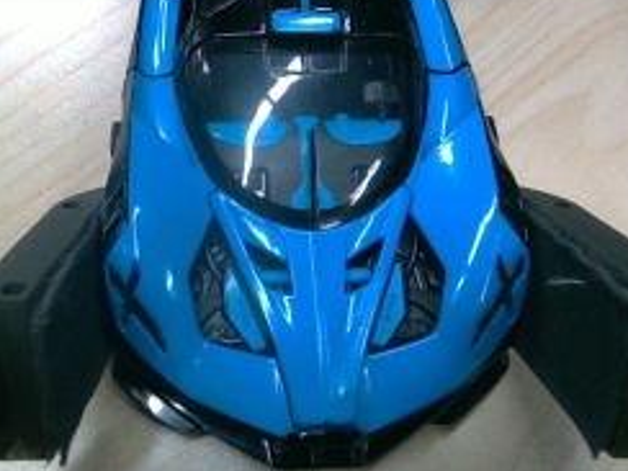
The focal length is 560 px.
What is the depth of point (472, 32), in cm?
14.1
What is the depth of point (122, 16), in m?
0.142
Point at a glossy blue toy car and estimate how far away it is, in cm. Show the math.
Pixel: (317, 250)
Edges: (111, 172), (508, 172)
Apparent span = 508 - 111 = 397 px
True span ≈ 5.9 cm
Depth = focal length * true span / apparent span = 560 * 5.9 / 397 = 8.3 cm
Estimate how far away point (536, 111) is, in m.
0.128
